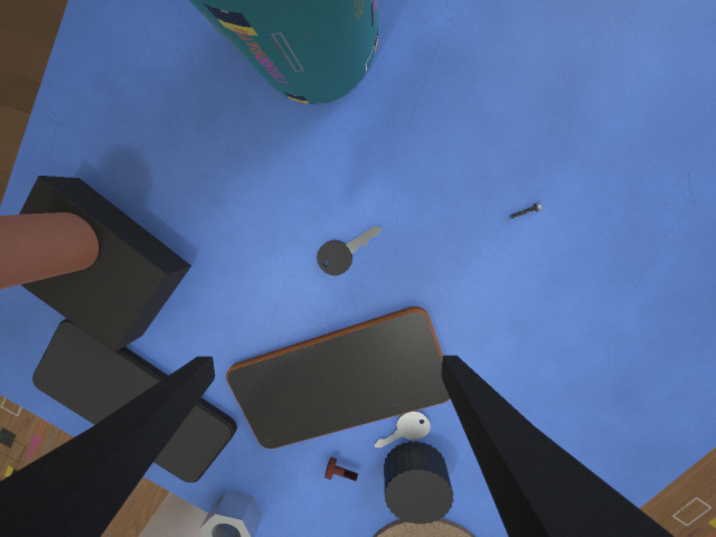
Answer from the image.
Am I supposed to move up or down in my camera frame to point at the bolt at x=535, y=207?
up

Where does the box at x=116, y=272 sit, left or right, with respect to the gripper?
left

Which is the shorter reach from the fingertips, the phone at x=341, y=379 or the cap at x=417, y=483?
phone

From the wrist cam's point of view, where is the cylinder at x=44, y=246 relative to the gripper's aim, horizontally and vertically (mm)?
left by 151, up by 28

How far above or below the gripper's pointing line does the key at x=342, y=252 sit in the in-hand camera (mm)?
up by 17

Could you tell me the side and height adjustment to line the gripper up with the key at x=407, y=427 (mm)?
right by 47, down by 117

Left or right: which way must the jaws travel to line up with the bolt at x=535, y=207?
right

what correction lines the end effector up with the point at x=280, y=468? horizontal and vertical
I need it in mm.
left by 54, down by 165

